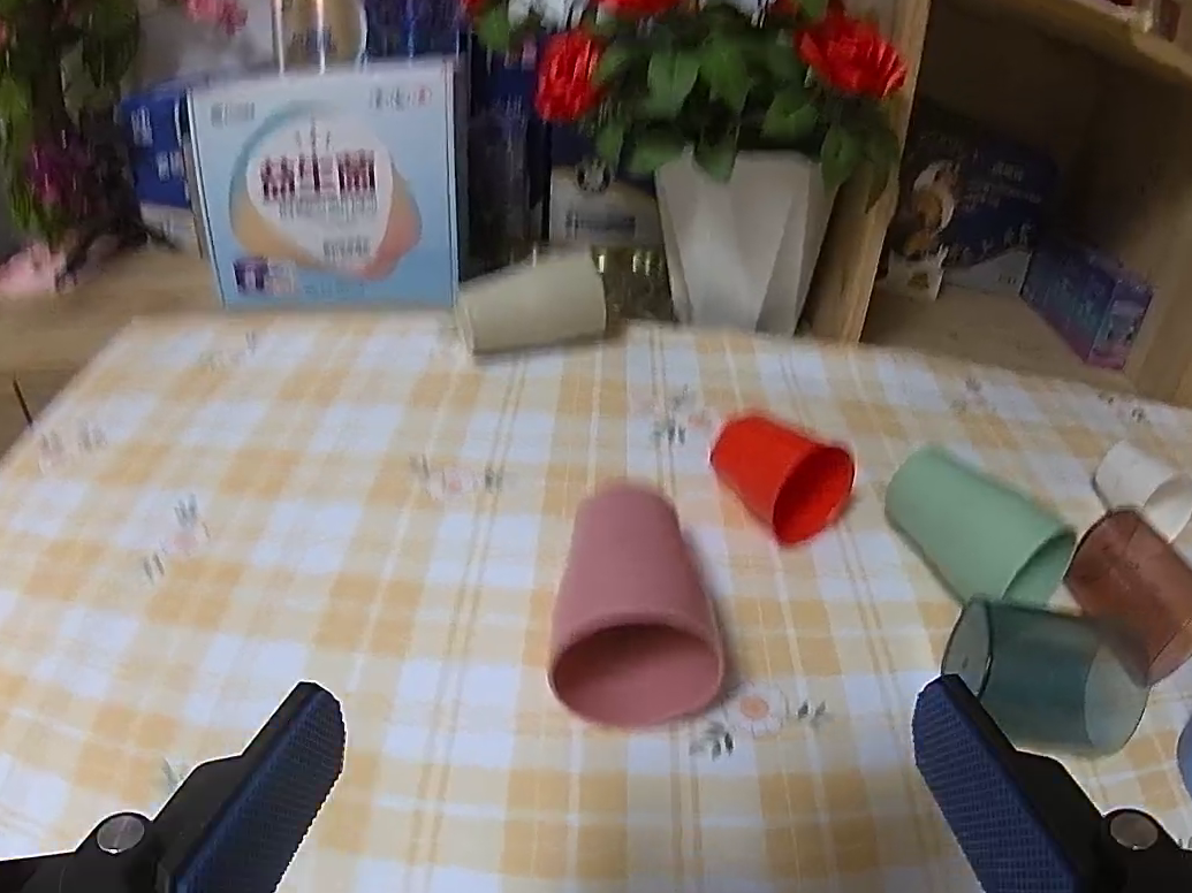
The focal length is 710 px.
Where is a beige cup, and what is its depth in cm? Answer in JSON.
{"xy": [536, 305], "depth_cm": 52.1}
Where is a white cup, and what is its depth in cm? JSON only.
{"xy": [1131, 481], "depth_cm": 41.4}
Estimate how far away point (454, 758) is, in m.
0.282
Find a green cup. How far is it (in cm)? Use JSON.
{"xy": [989, 543], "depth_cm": 33.6}
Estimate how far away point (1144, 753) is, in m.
0.290
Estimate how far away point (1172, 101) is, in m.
0.549
